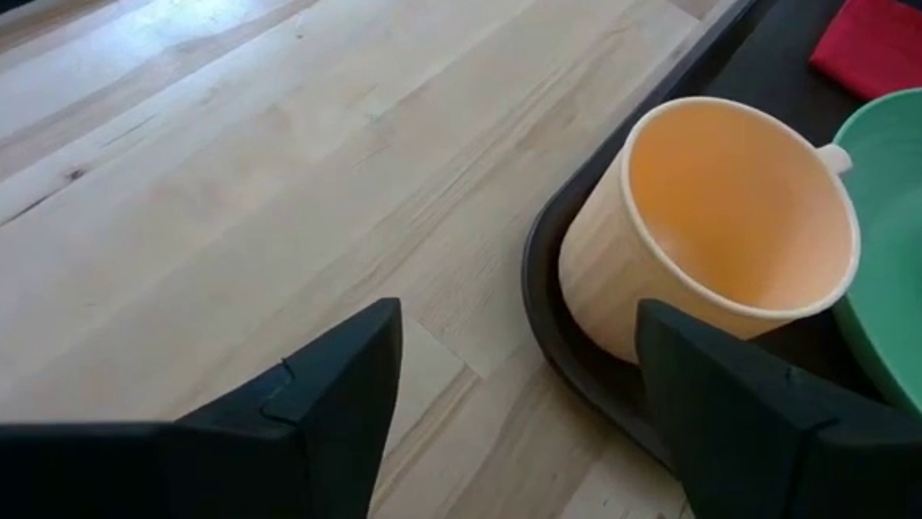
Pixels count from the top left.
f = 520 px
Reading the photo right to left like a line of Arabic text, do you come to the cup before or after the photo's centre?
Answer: Before
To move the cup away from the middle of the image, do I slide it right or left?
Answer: Right
